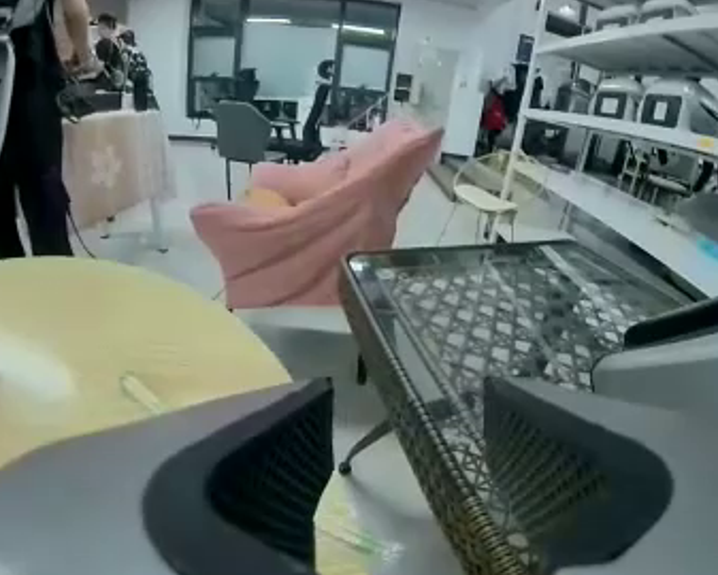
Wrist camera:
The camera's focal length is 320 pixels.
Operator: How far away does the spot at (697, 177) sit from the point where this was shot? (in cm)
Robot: roughly 102.3 centimeters
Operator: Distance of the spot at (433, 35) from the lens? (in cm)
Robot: roughly 358.9 centimeters
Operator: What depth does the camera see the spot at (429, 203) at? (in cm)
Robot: roughly 304.1 centimeters
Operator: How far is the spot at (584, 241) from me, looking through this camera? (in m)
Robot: roughly 1.950 meters
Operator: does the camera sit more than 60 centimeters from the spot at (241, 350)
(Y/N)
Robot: N
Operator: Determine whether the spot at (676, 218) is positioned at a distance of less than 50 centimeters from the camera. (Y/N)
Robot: N
